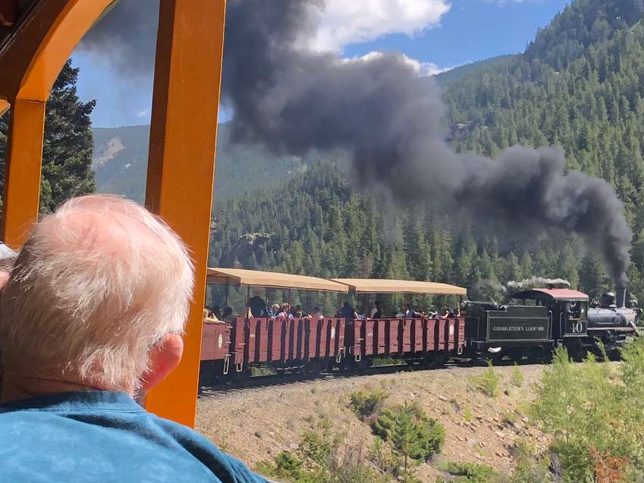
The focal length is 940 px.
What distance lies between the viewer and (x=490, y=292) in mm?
43951

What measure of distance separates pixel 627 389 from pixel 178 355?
2556cm

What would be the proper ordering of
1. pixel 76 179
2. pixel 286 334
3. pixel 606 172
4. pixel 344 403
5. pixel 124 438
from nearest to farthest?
pixel 124 438
pixel 286 334
pixel 344 403
pixel 76 179
pixel 606 172

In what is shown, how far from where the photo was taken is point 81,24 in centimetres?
306

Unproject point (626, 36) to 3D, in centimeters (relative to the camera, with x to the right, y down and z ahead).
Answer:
(2331, -1564, 7256)

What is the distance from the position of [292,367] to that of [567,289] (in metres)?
6.79

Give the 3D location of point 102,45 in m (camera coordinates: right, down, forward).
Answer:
(-9.37, -8.35, 40.70)

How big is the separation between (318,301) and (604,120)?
34.6 m

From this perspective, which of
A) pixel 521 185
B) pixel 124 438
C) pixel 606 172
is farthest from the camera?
pixel 606 172

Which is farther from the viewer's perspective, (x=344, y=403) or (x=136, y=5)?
(x=136, y=5)

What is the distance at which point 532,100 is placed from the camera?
225 ft

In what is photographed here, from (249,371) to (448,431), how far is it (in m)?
8.26

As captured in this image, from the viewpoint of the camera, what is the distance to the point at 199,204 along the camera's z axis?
7.00 ft

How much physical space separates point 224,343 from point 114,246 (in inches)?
506

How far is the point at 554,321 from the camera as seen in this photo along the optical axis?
19.3m

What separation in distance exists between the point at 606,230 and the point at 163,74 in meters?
38.9

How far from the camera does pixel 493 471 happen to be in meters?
25.9

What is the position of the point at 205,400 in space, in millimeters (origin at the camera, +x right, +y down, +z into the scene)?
(-2005, 2762, 16224)

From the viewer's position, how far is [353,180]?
51325mm

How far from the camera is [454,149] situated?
51064 mm

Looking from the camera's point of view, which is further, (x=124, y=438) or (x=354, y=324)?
(x=354, y=324)

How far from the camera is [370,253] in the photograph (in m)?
46.5
